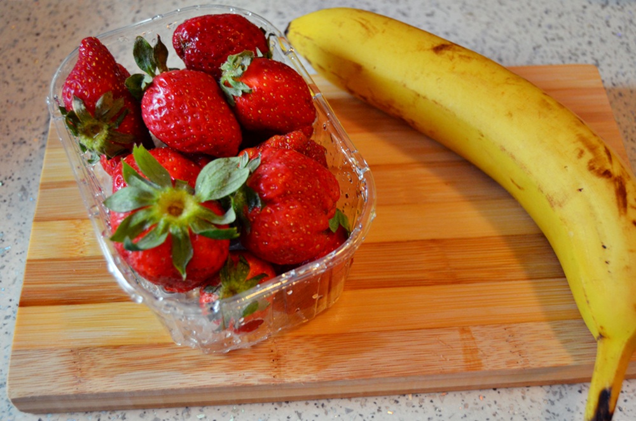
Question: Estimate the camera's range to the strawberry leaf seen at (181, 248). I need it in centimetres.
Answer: 36.2 centimeters.

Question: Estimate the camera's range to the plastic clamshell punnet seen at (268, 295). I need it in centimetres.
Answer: 39.4 centimeters.

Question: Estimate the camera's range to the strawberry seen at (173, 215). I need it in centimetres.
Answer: 36.4 centimeters.

